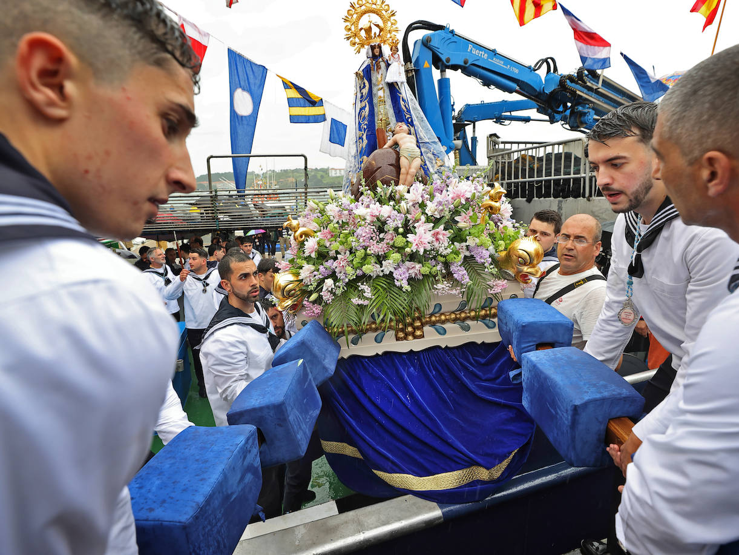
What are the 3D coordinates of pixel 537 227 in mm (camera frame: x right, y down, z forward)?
(1617, -482, 3968)

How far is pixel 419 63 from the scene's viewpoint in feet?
28.4

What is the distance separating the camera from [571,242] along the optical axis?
9.97 feet

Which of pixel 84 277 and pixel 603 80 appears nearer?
pixel 84 277

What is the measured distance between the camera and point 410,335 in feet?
7.77

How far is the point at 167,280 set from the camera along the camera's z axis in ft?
17.6

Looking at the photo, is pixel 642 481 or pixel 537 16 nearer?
pixel 642 481

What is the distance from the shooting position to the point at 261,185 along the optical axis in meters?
11.4

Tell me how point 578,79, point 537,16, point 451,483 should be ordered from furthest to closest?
point 578,79 > point 537,16 > point 451,483

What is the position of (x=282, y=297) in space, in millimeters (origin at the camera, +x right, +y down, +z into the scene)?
(-499, 115, 2334)

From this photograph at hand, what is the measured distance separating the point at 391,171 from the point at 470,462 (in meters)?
1.99

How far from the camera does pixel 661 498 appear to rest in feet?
2.95

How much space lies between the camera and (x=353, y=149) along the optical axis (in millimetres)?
3886

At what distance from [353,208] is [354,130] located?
1806 mm

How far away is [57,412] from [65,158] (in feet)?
1.26

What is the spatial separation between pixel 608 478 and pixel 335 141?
10229 mm

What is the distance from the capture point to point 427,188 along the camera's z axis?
247 centimetres

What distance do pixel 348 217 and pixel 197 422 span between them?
306 centimetres

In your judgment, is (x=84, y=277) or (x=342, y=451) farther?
(x=342, y=451)

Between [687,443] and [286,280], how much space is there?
186 centimetres

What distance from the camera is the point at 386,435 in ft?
7.05

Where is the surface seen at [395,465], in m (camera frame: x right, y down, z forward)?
(0.13, 0.93, 2.03)

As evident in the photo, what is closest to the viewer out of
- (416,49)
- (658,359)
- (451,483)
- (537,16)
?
(451,483)
